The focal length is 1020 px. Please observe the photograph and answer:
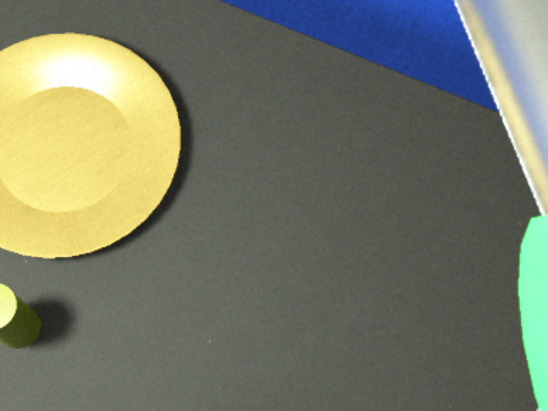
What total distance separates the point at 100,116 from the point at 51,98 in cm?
4.9

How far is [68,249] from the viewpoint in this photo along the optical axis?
0.884m

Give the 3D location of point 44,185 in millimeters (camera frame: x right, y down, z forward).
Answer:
(-204, -18, 917)

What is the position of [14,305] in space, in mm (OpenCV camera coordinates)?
(-201, 78, 802)

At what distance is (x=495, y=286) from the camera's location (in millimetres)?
891

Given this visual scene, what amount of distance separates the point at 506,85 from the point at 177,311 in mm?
518

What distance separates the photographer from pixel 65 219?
2.966 feet

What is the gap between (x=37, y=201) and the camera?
0.913 metres

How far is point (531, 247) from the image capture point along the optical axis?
1.185ft

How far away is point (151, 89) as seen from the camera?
0.931m

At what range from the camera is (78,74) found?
0.945m

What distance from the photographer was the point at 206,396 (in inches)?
34.01
